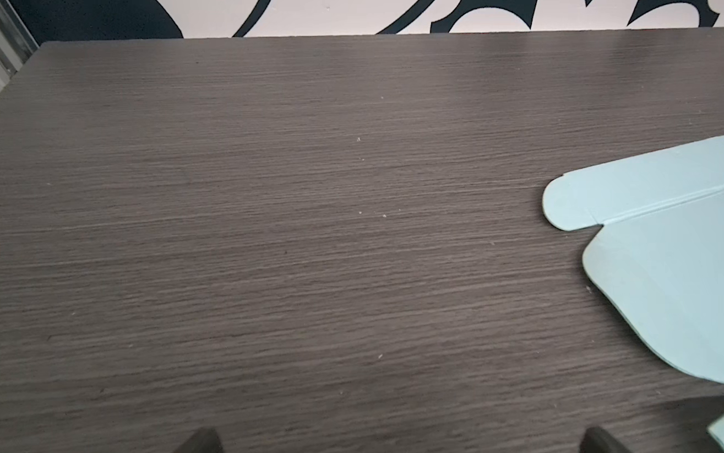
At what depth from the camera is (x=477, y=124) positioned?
283mm

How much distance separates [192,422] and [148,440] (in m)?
0.02

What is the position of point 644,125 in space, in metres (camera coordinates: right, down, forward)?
(0.227, -0.076, 0.278)

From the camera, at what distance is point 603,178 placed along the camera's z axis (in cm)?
23.5

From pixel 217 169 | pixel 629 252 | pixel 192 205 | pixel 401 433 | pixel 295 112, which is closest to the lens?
pixel 401 433

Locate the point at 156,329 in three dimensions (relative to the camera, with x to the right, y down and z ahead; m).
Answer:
(-0.097, 0.047, 0.187)

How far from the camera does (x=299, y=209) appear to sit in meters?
0.23

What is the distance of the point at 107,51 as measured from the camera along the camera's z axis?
0.37m

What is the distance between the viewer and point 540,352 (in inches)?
6.61

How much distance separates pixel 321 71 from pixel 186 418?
27.4 cm

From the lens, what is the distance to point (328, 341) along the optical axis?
17.8 cm

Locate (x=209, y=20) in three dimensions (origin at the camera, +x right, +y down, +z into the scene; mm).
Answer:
(-152, -195, 401)

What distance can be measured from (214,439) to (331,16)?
1.315ft

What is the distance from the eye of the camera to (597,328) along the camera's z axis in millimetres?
174

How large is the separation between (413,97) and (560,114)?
120mm

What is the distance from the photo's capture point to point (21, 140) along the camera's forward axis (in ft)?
0.94

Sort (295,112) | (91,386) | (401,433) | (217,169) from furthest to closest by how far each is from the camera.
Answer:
(295,112), (217,169), (91,386), (401,433)

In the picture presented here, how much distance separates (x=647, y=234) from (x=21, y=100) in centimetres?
46.1

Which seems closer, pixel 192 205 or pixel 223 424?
pixel 223 424

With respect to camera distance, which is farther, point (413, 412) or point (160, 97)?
point (160, 97)

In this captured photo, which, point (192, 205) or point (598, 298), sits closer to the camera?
point (598, 298)

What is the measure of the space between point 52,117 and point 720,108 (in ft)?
1.76

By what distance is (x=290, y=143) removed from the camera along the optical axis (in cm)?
27.5
